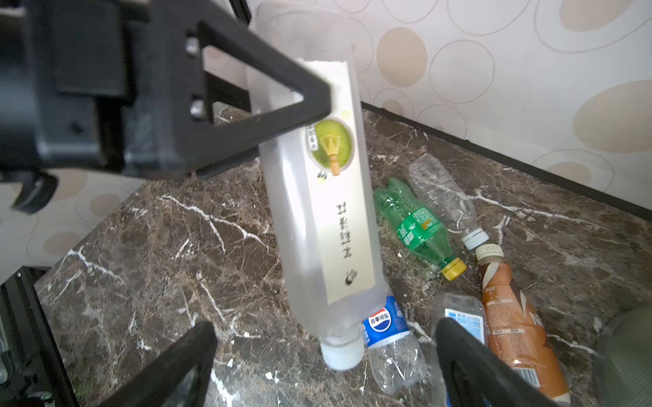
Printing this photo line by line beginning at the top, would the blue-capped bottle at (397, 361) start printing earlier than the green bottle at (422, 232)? no
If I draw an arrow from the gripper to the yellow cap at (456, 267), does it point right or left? right
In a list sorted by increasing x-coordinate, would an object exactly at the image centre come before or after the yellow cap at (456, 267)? before
